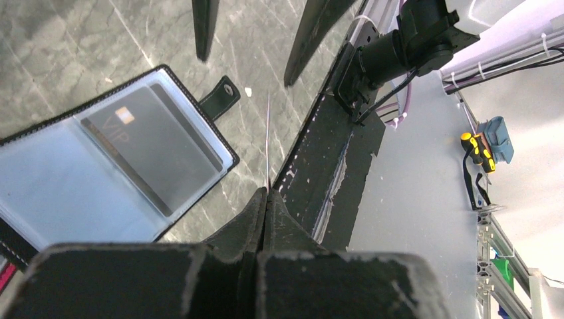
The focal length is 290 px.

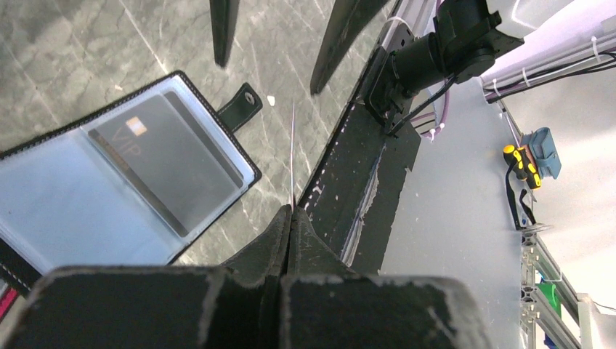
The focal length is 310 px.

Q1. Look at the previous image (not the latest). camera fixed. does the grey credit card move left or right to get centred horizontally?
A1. Right.

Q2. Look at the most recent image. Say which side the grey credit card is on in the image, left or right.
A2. Left.

